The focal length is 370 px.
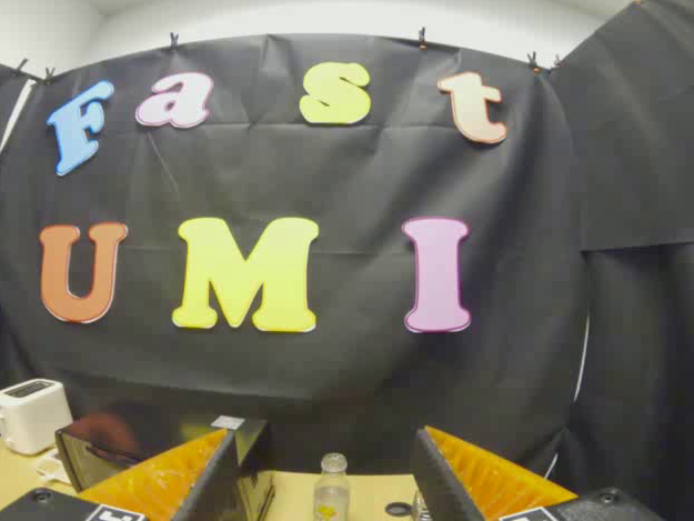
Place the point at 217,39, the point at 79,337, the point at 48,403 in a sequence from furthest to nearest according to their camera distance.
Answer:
1. the point at 217,39
2. the point at 79,337
3. the point at 48,403

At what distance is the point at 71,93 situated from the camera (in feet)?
2.806

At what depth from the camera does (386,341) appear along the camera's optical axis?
0.815 m

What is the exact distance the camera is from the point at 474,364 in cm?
81.3

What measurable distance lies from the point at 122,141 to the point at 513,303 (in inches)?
47.36

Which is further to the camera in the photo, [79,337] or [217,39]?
[217,39]

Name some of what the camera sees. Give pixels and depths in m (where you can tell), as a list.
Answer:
- glass bottle (332, 496)
- oven (116, 452): 0.391 m
- small jar (423, 518)

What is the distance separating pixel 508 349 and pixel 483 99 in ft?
2.617

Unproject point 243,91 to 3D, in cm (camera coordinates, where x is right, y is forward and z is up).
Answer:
(-28.9, 90.9, 57.4)

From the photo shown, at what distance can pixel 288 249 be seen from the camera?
0.855 meters

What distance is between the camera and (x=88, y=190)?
2.705 feet

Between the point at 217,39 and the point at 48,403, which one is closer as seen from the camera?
the point at 48,403

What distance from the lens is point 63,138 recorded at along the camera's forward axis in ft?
2.738

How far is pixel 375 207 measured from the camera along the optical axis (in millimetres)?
870

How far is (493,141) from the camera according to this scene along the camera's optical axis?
0.883 m

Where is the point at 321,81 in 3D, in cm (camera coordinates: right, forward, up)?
(-6.3, 91.8, 59.6)

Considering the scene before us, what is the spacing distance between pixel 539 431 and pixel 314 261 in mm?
820

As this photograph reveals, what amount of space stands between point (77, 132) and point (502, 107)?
132.2cm
